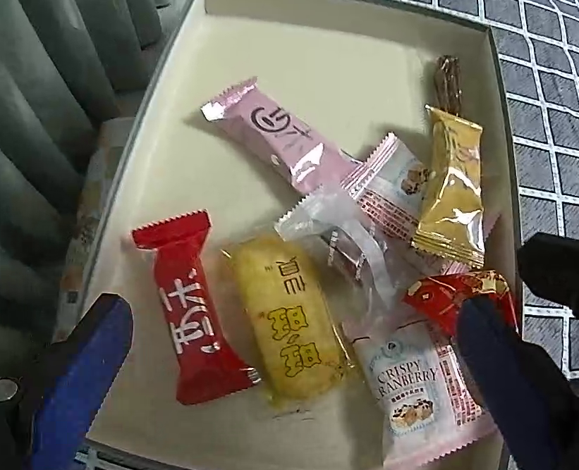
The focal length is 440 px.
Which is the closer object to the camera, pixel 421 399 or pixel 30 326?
pixel 421 399

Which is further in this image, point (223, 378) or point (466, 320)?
point (223, 378)

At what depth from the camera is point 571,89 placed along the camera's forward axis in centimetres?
27.2

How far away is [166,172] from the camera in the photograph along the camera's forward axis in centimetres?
23.0

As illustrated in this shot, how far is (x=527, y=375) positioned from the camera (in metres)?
0.075

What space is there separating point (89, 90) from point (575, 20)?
0.696 metres

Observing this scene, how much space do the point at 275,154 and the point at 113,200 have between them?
0.085 meters

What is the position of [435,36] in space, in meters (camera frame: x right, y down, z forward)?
(0.100, -0.133, 0.260)

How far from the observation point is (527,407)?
72 millimetres

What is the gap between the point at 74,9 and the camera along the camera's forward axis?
0.527 metres

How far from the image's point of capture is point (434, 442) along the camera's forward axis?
17.5 cm

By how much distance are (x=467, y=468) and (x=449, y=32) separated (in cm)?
26.6

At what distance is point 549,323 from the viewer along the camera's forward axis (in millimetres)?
214

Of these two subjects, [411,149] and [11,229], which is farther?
[11,229]

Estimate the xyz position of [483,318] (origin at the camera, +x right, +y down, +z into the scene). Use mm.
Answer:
(46, 21, 95)

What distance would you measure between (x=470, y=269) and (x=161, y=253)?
0.144 meters

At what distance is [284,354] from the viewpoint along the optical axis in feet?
0.612
